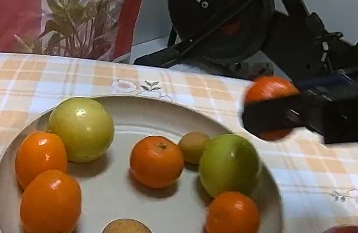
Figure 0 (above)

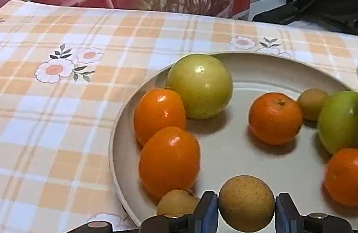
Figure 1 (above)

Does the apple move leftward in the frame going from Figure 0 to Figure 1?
no
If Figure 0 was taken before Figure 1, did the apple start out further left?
yes
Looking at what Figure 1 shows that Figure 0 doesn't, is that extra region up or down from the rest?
down
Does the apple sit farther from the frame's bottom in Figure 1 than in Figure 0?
yes
